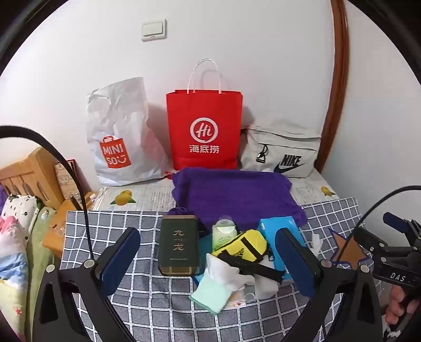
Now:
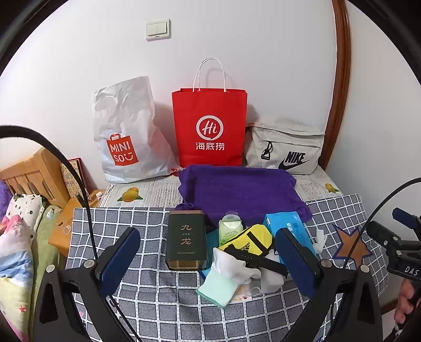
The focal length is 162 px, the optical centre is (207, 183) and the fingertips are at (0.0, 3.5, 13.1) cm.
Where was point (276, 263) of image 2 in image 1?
[270, 270]
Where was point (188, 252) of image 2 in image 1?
[180, 258]
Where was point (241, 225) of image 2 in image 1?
[235, 230]
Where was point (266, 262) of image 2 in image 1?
[260, 268]
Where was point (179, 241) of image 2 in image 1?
[171, 246]
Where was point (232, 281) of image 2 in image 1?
[226, 288]
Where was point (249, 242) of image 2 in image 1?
[243, 248]
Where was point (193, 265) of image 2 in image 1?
[186, 271]
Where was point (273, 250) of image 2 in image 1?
[267, 256]
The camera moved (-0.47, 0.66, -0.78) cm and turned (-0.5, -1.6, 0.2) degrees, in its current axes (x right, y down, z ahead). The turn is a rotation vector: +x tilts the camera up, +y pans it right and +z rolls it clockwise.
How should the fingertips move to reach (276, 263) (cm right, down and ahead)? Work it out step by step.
Same point in image 1: (270, 270)
Lens distortion: too large to triangulate
Depth by eye ~ 25.4 cm
Right of the camera ~ 12.7 cm
Down from the camera ~ 15.0 cm
Offset = (right, down, depth) - fingertips = (12.7, 15.0, 25.4) - (0.0, 3.5, 13.1) = (12.7, 11.5, 12.3) cm
Between the fingers? no
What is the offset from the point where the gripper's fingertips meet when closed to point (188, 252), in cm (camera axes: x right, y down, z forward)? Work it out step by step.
Same point in image 1: (180, 258)
Lens distortion: small
Without the rotation = (180, 258) rotated by (0.5, 1.6, -0.2) degrees = (185, 256)
Shift in y = 256 - 252 = 4 px, too small to triangulate
Depth by eye ~ 27.8 cm
Right of the camera ~ -3.6 cm
Down from the camera ~ 12.9 cm
Offset = (right, down, depth) - fingertips = (-3.6, 12.9, 27.8) - (0.0, 3.5, 13.1) = (-3.6, 9.4, 14.7) cm
Between the fingers? no
